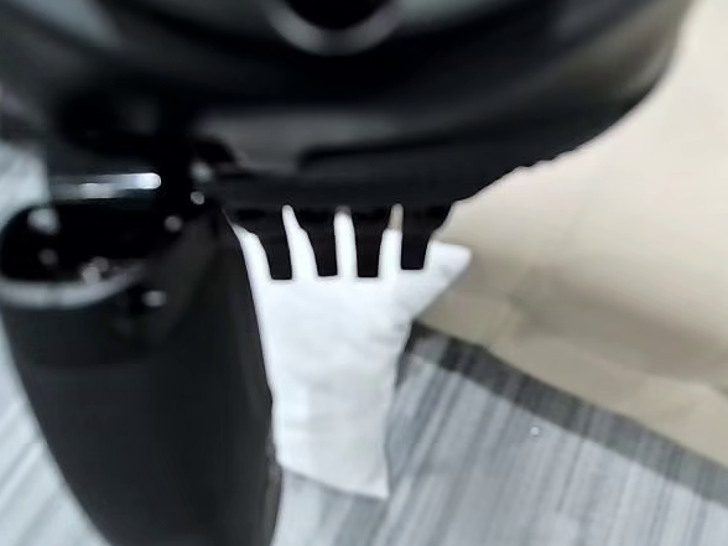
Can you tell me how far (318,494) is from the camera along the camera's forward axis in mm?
524

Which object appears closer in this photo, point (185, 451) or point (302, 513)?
point (185, 451)

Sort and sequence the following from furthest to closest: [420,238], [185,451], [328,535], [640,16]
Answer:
[328,535]
[420,238]
[185,451]
[640,16]

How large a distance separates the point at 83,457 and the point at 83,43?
0.073 metres

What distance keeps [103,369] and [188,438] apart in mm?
26

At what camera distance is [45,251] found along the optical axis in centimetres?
6.3

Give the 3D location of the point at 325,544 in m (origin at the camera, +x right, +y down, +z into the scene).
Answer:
(-0.053, 0.369, 0.500)

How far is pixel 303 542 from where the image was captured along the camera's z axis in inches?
19.88

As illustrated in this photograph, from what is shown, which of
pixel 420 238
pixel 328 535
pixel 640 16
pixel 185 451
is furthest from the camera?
pixel 328 535

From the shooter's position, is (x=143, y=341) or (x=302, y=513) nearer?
(x=143, y=341)

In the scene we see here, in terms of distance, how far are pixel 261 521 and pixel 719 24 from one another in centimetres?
34.8

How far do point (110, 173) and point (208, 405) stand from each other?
4.9 centimetres

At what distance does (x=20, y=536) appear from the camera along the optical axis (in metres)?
0.575

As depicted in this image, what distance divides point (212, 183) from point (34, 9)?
0.095 feet

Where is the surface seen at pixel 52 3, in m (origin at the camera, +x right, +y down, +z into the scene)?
(-0.034, -0.029, 0.040)

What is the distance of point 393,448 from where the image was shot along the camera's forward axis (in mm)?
535

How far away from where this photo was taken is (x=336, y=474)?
473mm

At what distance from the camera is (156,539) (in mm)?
87

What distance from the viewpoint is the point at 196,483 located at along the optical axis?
84 mm

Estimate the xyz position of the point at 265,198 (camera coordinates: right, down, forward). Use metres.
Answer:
(-0.018, -0.014, 0.069)

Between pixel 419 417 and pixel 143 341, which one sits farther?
pixel 419 417

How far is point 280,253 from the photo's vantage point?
0.118 m

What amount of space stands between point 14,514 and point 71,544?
0.426 feet
